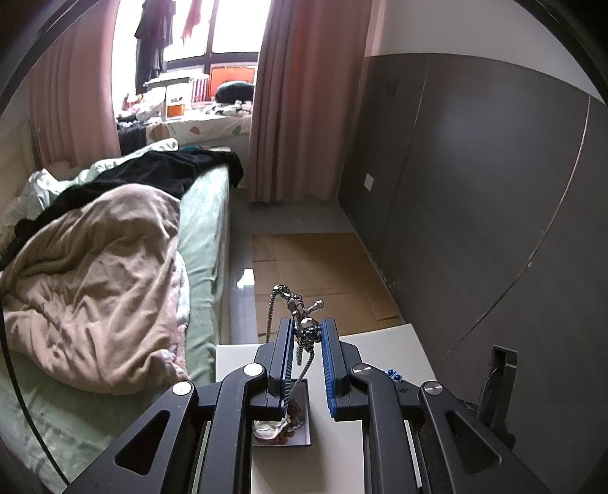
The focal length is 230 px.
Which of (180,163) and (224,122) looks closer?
(180,163)

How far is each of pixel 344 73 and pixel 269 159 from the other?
750 mm

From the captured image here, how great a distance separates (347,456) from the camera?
0.293 m

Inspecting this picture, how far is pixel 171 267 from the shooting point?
51.8 centimetres

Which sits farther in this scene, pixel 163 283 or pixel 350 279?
pixel 350 279

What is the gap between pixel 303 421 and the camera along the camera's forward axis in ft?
1.082

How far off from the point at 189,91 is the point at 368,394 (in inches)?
95.77

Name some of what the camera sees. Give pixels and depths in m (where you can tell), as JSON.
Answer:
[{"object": "tan rumpled blanket", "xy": [94, 281]}, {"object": "small black-framed jewelry box", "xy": [282, 429], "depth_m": 0.296}, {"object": "silver beaded-chain necklace", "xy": [300, 315]}]

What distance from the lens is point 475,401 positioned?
1.839 feet

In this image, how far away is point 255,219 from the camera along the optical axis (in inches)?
59.98

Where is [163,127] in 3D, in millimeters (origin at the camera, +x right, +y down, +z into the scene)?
(-964, -925, 1164)

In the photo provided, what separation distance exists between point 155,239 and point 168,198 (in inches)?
6.52

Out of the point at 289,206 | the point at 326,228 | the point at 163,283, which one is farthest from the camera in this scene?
the point at 289,206

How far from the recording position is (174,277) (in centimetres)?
50.5

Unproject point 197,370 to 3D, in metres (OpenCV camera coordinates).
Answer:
(-0.207, 0.204, 0.381)

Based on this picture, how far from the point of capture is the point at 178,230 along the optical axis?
61.3 centimetres

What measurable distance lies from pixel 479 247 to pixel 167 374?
0.908 metres

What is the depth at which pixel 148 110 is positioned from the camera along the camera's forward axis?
1.335 m
